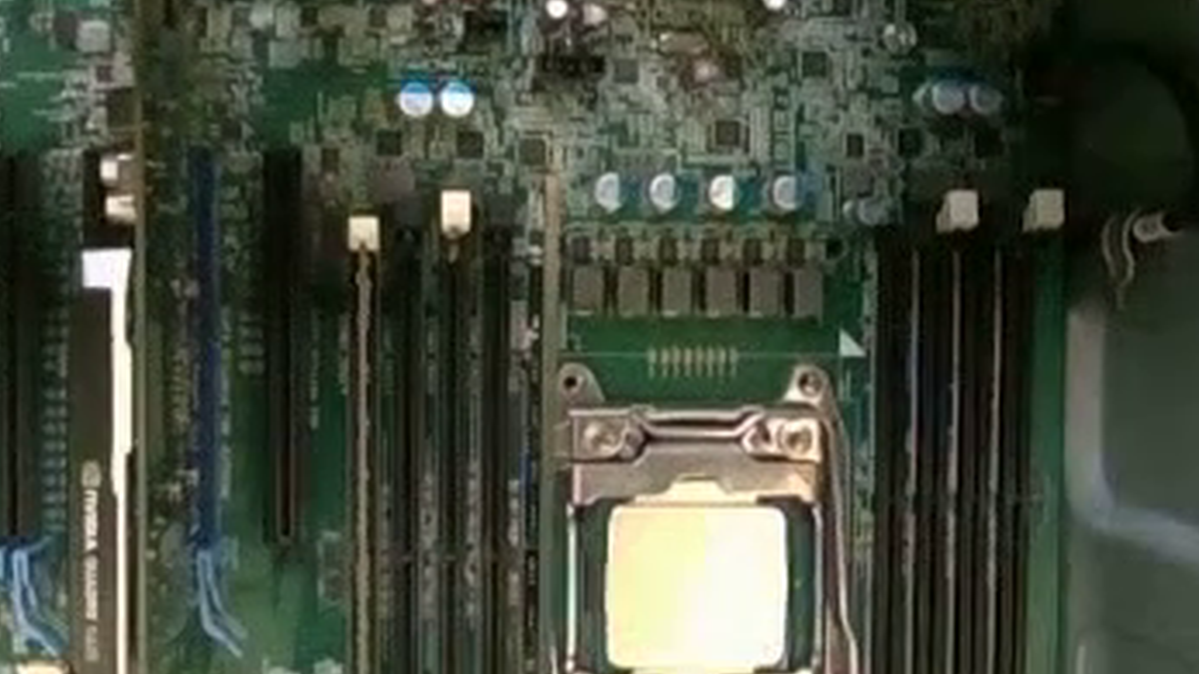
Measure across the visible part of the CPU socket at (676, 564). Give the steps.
Actual span ≈ 6.6 cm
Edge pixels: (566, 566), (843, 563)
Apparent span = sqrt((843 - 566)^2 + (566 - 563)^2) = 277 px
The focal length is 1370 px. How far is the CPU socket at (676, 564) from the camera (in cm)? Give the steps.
Depth = focal length * actual span / apparent span = 1370 * 6.6 / 277 = 32.6 cm
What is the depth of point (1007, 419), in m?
0.32
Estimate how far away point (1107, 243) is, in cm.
30.9
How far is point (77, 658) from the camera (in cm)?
24.9
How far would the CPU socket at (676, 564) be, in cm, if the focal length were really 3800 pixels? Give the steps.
Depth = focal length * actual span / apparent span = 3800 * 6.6 / 277 = 90.5 cm
